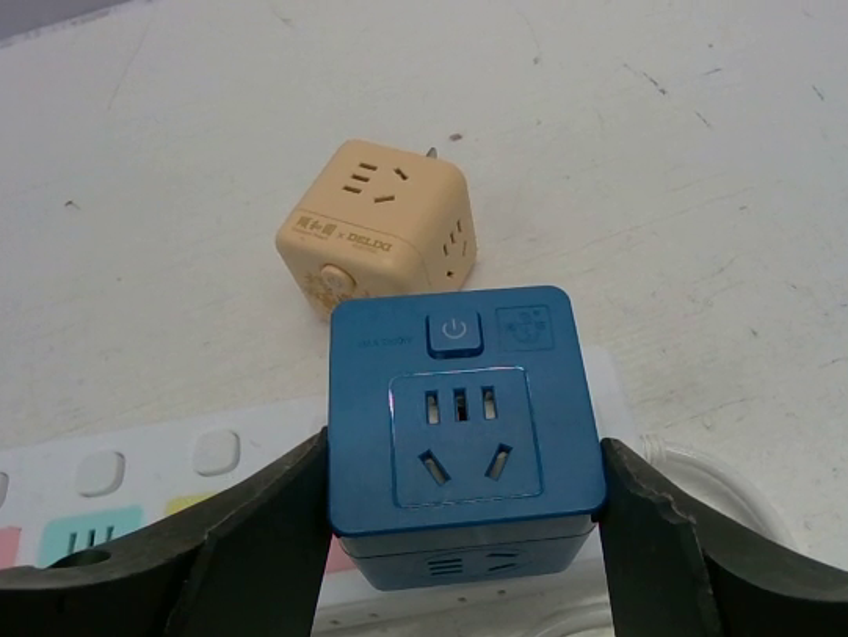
Question: To pan the camera from the white power strip toward the blue cube plug, which way should it turn, left or right?
Answer: Right.

Question: Which horizontal direction in the camera image points from the white power strip toward the blue cube plug: right or left?
Answer: Right.

Question: Suppose a cable pulls the white power strip and the blue cube plug toward the lens at the same speed. Does the blue cube plug arrive first?
Answer: Yes.

